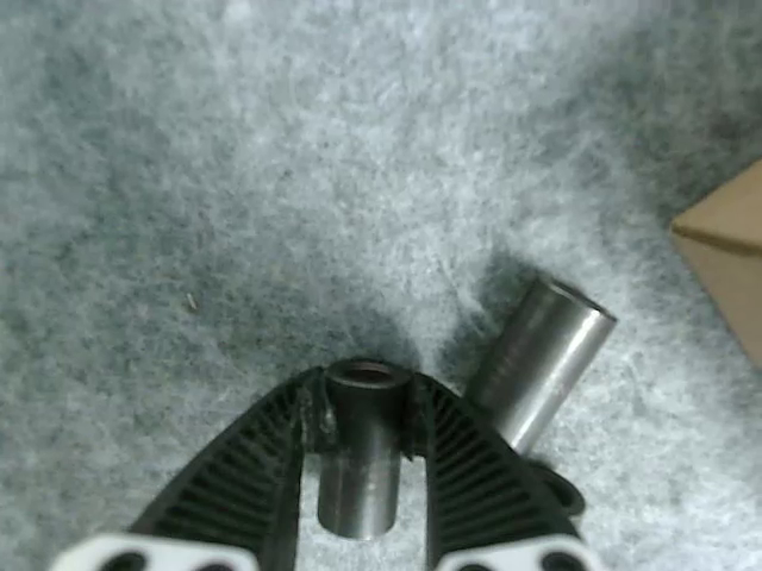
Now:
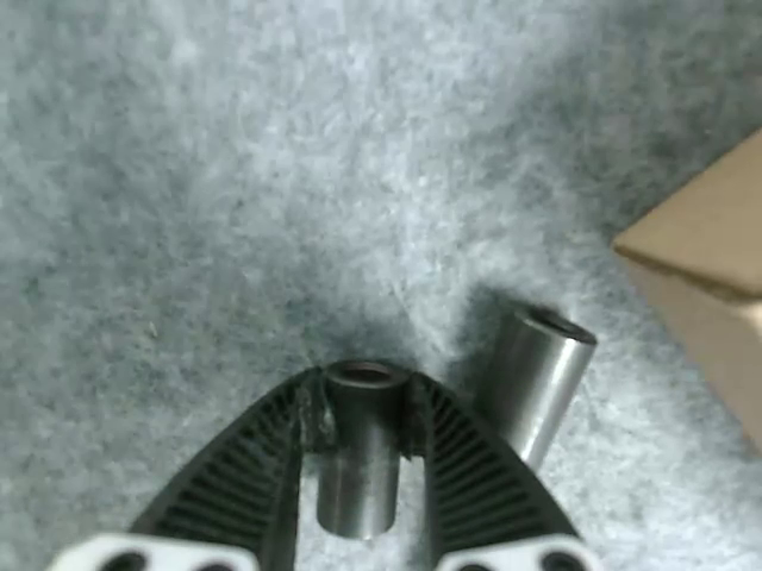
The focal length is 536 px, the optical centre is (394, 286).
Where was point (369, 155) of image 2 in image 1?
[424, 126]
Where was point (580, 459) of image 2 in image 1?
[622, 444]
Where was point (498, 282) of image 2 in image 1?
[550, 262]
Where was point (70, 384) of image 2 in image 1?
[102, 356]
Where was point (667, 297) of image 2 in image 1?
[734, 280]
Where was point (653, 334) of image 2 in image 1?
[703, 319]
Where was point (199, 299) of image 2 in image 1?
[240, 271]
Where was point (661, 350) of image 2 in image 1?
[711, 335]
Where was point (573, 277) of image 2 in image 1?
[626, 259]
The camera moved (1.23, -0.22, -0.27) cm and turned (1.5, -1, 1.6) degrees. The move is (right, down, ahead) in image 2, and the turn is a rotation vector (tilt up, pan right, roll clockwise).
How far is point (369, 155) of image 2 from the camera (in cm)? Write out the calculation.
In image 1: (424, 126)
Lens distortion: small
Without the rotation = (424, 126) rotated by (-1.5, 1, -1.6) degrees = (429, 140)
Disparity in x = 429 - 369 = 60 px
Pixels from centre = 429 - 394 = 35 px
Depth = (focal length · move right - pixels from centre · move ahead) / disparity = (536 · 1.23 - 35 · (-0.27)) / 60 = (659.28 - (-9.45)) / 60 = 668.73 / 60 = 11.1 cm
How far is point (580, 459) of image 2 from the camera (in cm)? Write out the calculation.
In image 1: (622, 444)
Lens distortion: small
Without the rotation = (622, 444) rotated by (-1.5, 1, -1.6) degrees = (640, 454)
Disparity in x = 640 - 580 = 60 px
Pixels from centre = 640 - 394 = 246 px
Depth = (focal length · move right - pixels from centre · move ahead) / disparity = (536 · 1.23 - 246 · (-0.27)) / 60 = (659.28 - (-66.42)) / 60 = 725.7 / 60 = 12.1 cm
